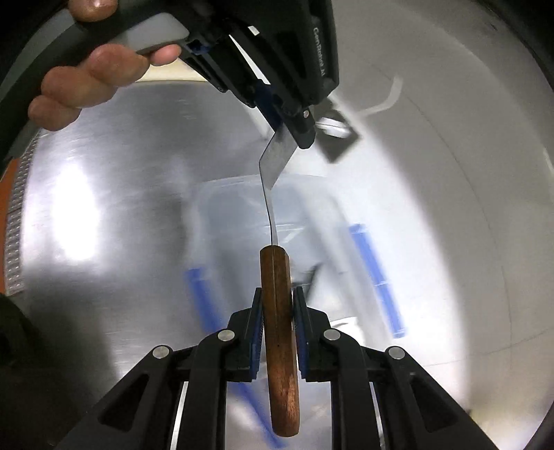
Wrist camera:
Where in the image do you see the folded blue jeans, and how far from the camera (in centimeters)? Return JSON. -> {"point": null, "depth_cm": null}
